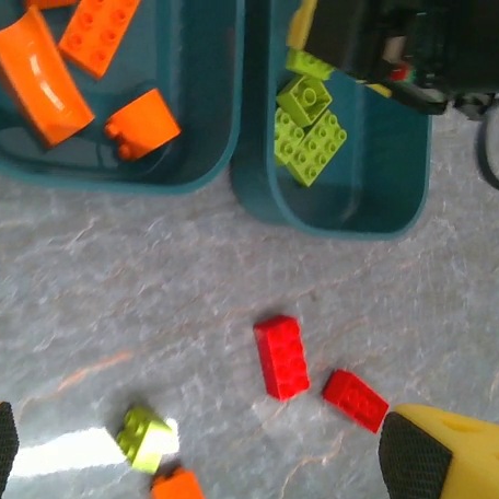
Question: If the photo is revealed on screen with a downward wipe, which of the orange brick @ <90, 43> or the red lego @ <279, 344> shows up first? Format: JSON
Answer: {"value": "the orange brick"}

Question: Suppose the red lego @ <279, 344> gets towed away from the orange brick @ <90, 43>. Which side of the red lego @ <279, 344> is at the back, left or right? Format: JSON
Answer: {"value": "left"}

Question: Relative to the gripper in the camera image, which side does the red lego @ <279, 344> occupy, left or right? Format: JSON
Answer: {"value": "right"}

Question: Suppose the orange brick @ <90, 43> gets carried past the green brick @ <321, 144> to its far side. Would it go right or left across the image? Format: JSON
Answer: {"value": "right"}

